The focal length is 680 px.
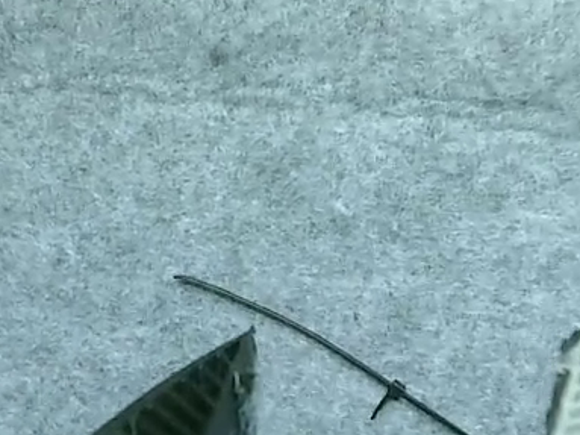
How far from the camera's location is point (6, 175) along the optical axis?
0.728 feet

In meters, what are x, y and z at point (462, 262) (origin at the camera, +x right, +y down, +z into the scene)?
(0.049, 0.013, 0.194)

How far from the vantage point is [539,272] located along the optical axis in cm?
19.0

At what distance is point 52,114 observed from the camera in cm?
21.6

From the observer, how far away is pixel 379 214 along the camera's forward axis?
0.198 metres

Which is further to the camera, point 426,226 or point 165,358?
point 165,358

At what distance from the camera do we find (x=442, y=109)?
0.190m

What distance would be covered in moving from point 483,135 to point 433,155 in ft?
0.046

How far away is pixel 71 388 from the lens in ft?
0.749

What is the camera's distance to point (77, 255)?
221 mm

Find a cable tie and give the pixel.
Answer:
(396, 390)

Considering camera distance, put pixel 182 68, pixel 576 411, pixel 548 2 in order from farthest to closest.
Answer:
pixel 182 68
pixel 548 2
pixel 576 411

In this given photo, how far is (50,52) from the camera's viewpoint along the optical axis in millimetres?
213

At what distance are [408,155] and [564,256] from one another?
0.165ft

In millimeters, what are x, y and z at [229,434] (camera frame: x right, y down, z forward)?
(-11, 39, 120)

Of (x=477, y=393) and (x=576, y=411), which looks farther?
(x=477, y=393)

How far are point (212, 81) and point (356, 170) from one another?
0.164 feet

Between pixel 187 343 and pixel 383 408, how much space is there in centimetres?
6.5
